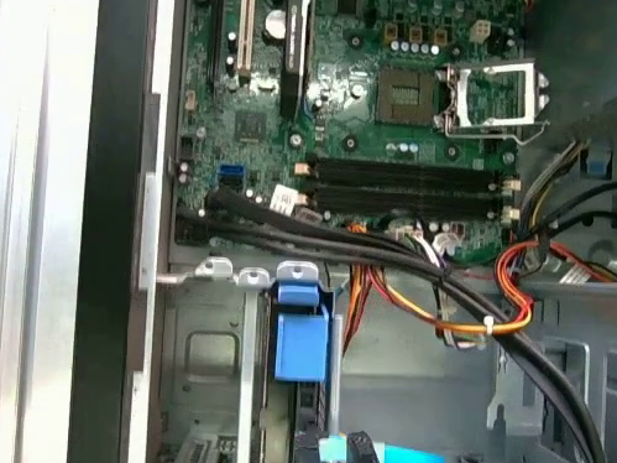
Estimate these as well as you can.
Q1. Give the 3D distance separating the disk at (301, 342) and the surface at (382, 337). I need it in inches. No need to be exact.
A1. around 7 inches

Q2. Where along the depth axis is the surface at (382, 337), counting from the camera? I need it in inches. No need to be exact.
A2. around 15 inches

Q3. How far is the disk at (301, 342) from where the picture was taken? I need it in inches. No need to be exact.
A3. around 8 inches

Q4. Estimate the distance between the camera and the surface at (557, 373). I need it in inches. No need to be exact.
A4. around 10 inches

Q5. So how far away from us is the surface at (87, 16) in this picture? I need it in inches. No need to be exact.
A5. around 14 inches

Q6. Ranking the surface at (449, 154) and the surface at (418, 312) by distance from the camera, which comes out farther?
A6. the surface at (449, 154)

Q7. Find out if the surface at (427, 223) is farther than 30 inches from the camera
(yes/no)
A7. no

